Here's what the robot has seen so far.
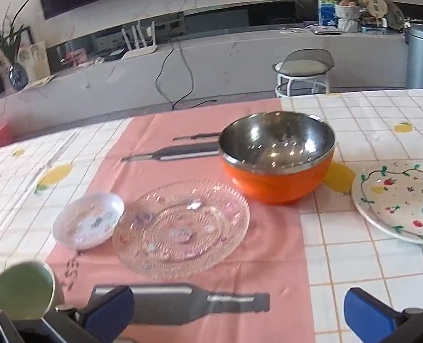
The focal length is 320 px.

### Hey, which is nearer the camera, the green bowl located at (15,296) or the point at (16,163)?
green bowl located at (15,296)

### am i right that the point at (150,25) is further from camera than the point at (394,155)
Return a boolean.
true

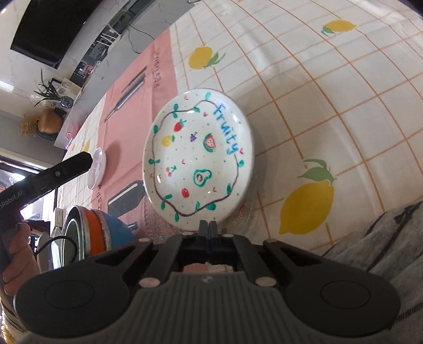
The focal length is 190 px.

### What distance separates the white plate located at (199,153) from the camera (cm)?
18

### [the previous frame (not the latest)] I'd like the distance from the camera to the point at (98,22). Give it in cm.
182

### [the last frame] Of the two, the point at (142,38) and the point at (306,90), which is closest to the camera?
point at (306,90)

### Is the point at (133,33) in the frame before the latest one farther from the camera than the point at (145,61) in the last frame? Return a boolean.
true

